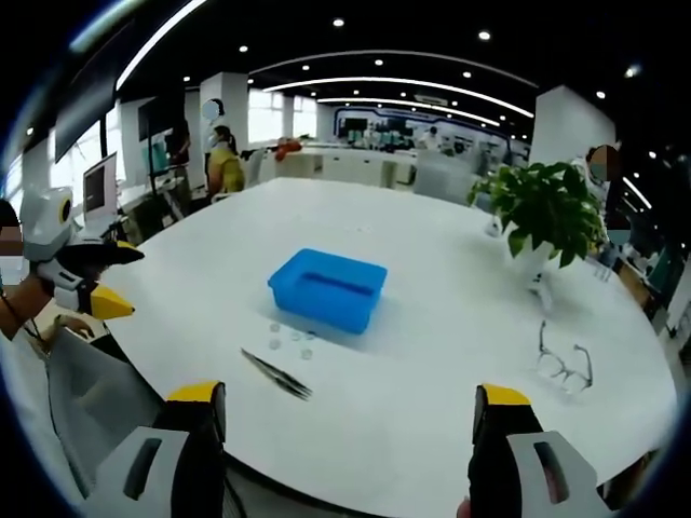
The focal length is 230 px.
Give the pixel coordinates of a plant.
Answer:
(546, 210)

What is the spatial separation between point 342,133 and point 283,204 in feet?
17.53

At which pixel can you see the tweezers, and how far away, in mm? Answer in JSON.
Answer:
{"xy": [276, 376], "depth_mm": 268}

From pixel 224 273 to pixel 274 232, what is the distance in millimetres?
212

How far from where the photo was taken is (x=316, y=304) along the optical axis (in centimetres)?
33.2

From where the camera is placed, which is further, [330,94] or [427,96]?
[330,94]

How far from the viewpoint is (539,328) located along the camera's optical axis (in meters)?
0.34

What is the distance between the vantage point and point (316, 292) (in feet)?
1.33

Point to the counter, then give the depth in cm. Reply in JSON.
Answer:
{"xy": [431, 355], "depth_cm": 30.8}

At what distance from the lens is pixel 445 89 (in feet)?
10.88

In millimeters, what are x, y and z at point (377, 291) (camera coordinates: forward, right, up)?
(341, 43, -26)

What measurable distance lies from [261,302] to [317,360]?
0.16 metres

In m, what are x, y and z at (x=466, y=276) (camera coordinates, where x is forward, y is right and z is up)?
(0.483, 0.276, -0.005)

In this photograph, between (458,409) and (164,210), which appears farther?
(164,210)

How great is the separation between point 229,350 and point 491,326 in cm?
44.4

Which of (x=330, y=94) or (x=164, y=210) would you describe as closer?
(x=164, y=210)

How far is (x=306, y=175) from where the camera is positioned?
339.3cm

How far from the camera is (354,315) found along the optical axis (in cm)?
31.4

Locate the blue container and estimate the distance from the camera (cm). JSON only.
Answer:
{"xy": [325, 287], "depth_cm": 41.9}

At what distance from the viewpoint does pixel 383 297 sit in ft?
1.35

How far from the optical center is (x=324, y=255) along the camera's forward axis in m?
0.42
